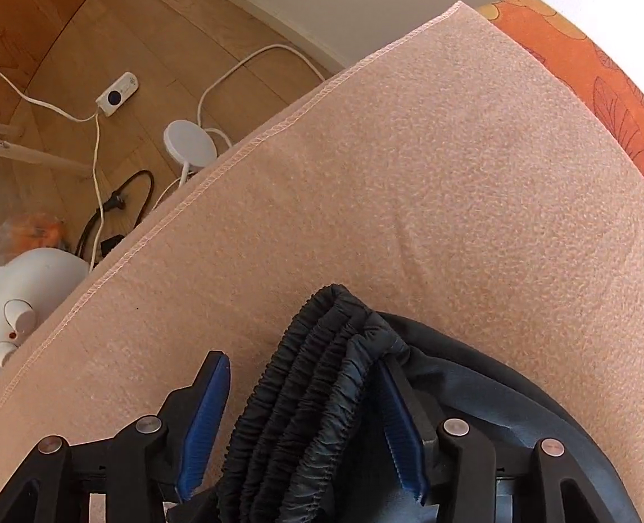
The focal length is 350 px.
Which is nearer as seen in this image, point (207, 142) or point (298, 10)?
point (207, 142)

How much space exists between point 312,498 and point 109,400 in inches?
3.86

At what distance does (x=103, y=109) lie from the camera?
49.5cm

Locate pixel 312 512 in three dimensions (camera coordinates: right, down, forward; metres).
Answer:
(-0.001, 0.075, 0.085)

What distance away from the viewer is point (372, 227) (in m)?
0.132

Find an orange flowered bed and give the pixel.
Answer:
[629, 103]

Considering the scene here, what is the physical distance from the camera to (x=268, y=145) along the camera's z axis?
142mm

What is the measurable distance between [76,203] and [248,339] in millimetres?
577

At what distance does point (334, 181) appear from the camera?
13.7cm

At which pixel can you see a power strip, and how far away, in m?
[118, 92], 0.495 m

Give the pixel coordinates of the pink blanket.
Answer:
(404,193)

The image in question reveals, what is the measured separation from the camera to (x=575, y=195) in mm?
129

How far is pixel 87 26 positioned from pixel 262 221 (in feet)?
3.065

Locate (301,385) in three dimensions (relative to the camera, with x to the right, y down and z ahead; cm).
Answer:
(-0.6, 3.9, 10.6)

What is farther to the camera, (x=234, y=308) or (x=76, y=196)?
(x=76, y=196)

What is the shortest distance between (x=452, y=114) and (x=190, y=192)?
122 millimetres

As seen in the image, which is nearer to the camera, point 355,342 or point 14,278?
point 355,342

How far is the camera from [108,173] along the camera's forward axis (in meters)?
0.487

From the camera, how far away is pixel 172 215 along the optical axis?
0.453 feet

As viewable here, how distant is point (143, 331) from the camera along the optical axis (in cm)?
12.9

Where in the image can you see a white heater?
(22,295)
